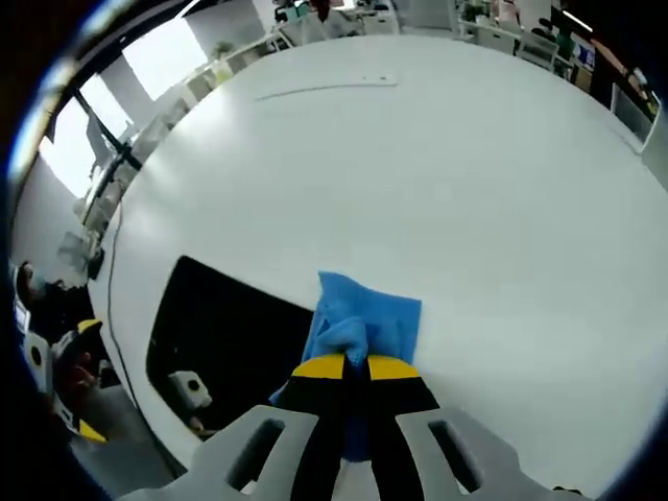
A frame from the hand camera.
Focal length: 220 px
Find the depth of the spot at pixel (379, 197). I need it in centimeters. Its depth is about 17.8 cm.
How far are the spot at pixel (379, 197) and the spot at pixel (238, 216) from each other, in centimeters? Just about 14.0 cm.
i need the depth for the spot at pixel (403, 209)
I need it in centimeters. It's about 16.9 cm away.
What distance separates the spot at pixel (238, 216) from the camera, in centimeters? The spot at pixel (238, 216) sits about 20.4 cm away.
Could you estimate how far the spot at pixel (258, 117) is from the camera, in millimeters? Estimated at 300 mm.
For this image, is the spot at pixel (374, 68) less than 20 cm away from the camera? no
